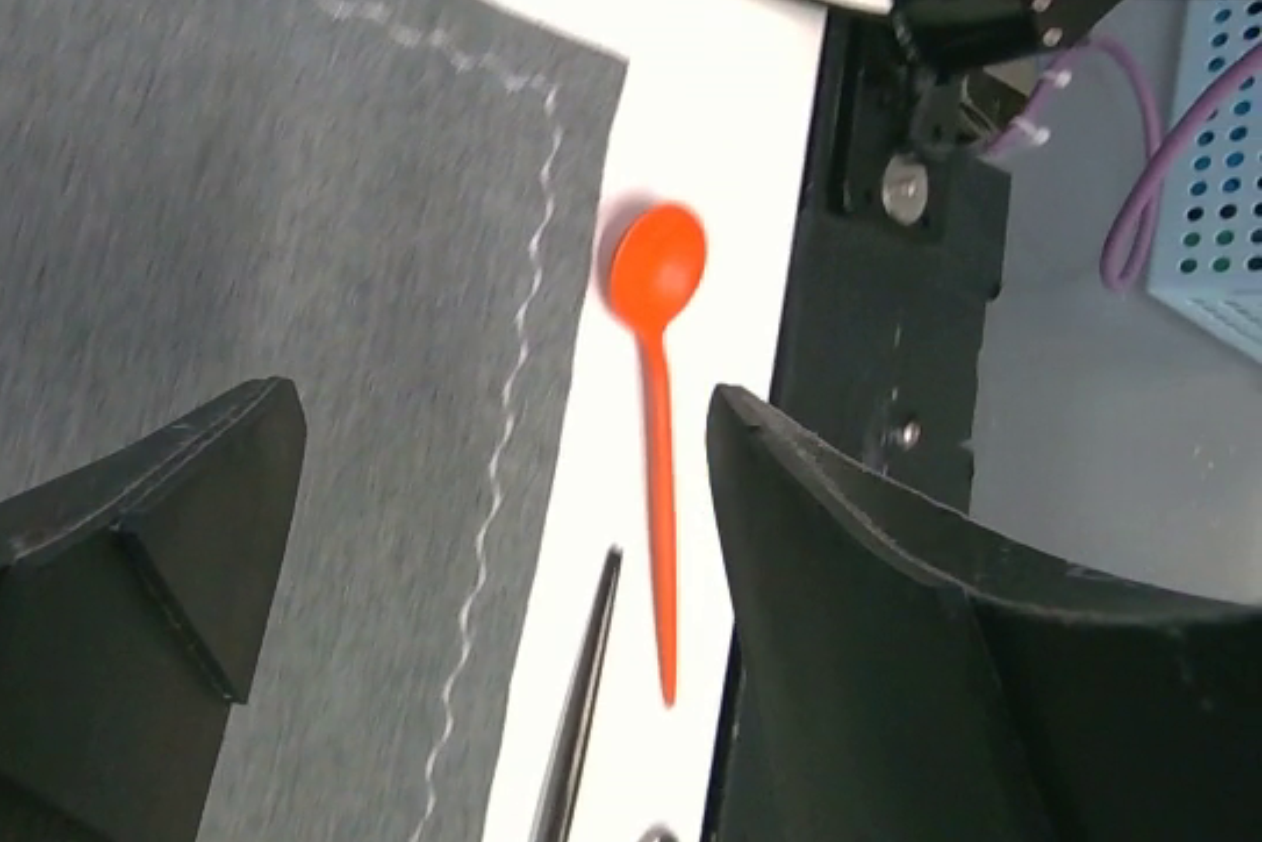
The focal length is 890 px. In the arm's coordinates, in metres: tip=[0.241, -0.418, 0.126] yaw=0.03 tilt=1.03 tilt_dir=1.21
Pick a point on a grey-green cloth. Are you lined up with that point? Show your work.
Grey-green cloth: pixel (138, 138)
Spot straight below the gripper: (299, 367)
Gap right in the picture ≈ -0.043 m
Gap up in the picture ≈ 0.059 m
Picture right, in the arm's axes = (cos(yaw), sin(yaw)) = (cos(0.03), sin(0.03)) = (1.000, 0.030)
Picture up, in the arm's axes = (-sin(yaw), cos(yaw)) = (-0.030, 1.000)
Move = gap right × picture right + gap up × picture up = -0.043 × (1.000, 0.030) + 0.059 × (-0.030, 1.000) = (-0.045, 0.058) m
Target = tip + move = (0.241, -0.418) + (-0.045, 0.058) = (0.196, -0.360) m
Length of the move = √((-0.045)² + 0.058²) = 0.073 m
Lined up (within 0.02 m)? 0.073 ≥ 0.02, so no
